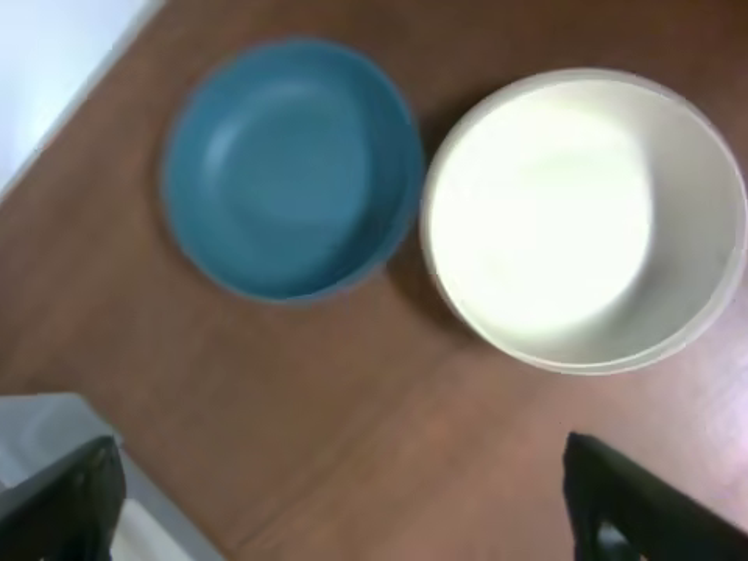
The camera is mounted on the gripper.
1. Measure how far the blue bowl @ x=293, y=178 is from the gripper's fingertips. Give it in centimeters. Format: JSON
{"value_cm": 36.3}
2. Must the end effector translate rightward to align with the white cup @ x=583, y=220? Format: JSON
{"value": true}
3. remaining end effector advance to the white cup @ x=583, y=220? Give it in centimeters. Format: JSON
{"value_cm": 30.0}
